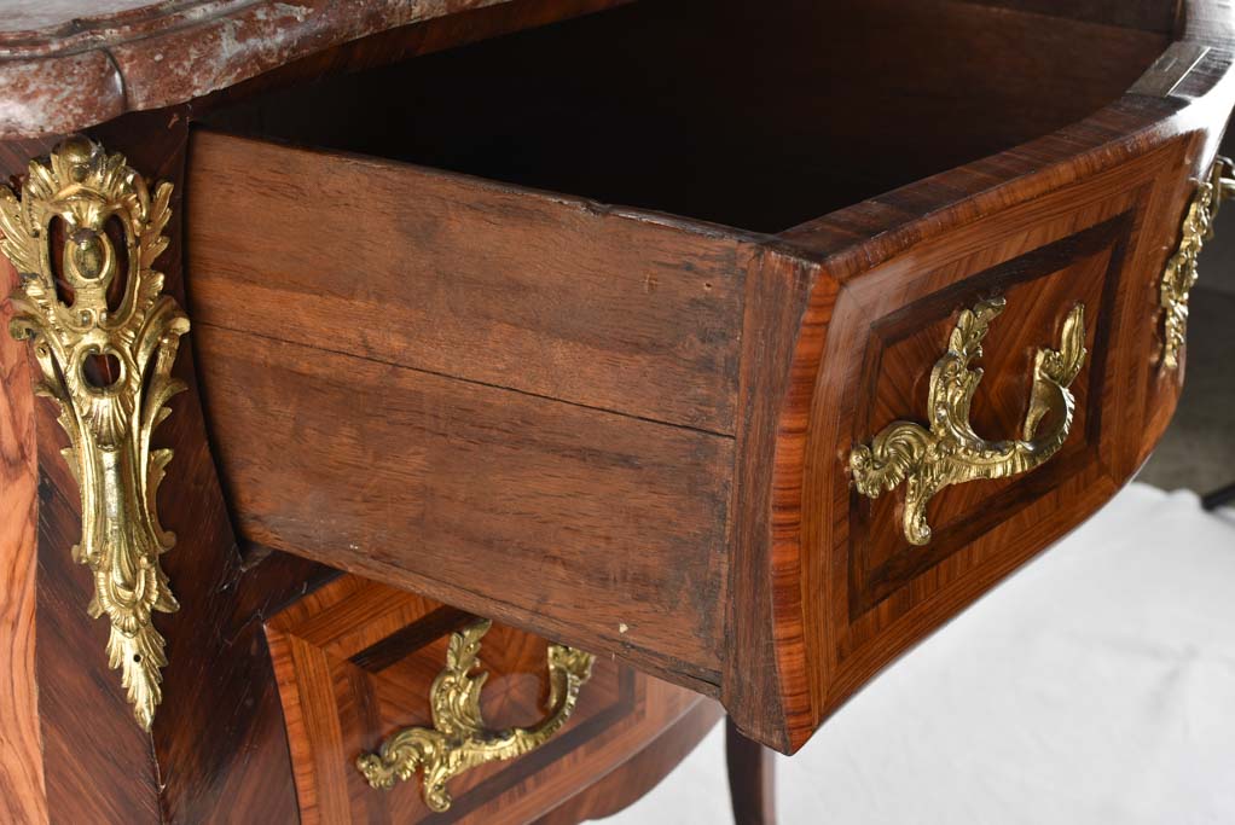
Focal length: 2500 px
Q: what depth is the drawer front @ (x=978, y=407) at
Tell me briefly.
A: Maybe 1098 mm.
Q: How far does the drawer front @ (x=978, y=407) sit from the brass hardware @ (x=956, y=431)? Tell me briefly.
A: approx 42 mm
